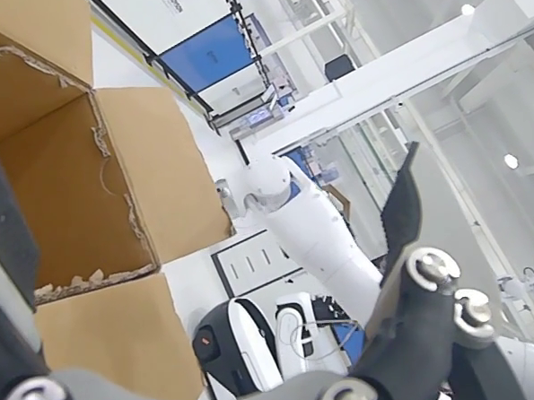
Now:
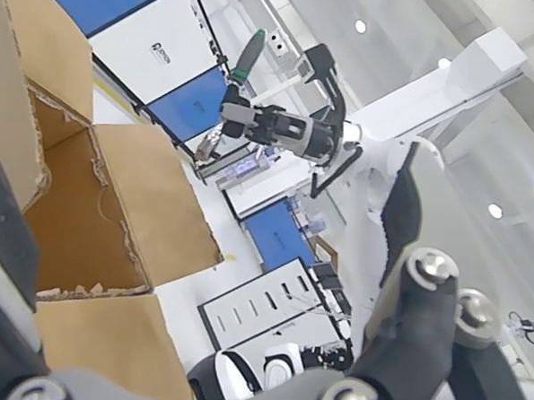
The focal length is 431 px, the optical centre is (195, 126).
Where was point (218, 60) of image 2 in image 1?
[232, 8]
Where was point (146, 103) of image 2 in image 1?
[158, 53]
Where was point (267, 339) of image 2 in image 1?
[278, 287]
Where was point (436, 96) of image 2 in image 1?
[457, 44]
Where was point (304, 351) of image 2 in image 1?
[315, 300]
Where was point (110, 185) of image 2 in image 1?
[113, 155]
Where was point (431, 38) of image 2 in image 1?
out of view
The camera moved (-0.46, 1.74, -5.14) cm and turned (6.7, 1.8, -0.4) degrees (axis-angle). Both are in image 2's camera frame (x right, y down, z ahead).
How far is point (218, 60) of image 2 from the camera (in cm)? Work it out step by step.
Same point in image 1: (232, 8)
Lens distortion: small
Without the rotation = (232, 8) rotated by (-6.7, -1.8, 0.4) degrees = (218, 61)
Disparity in y = 61 − 60 = 1 px, too small to triangulate
Estimated depth ≈ 439.9 cm
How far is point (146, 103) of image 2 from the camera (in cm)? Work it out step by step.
Same point in image 1: (158, 53)
Lens distortion: small
Without the rotation = (158, 53) rotated by (-6.7, -1.8, 0.4) degrees = (145, 104)
Disparity in x = 145 − 146 = -1 px, too small to triangulate
Estimated depth ≈ 457.3 cm
